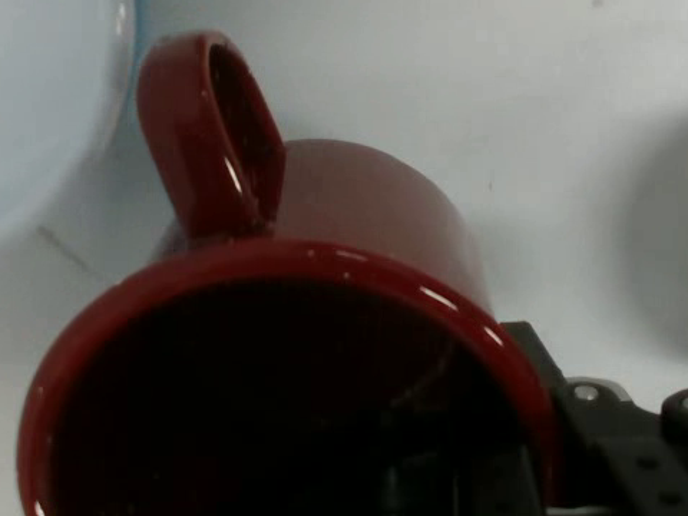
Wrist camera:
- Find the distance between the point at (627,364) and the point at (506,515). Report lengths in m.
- Approximately 0.206 m.
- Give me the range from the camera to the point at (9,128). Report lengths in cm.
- I'd estimate 29.8 cm.
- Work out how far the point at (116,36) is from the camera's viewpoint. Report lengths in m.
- About 0.281 m.
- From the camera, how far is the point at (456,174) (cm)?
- Its depth is about 29.0 cm.
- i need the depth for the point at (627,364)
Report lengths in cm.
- 30.0 cm.
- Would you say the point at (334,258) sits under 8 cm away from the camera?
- no
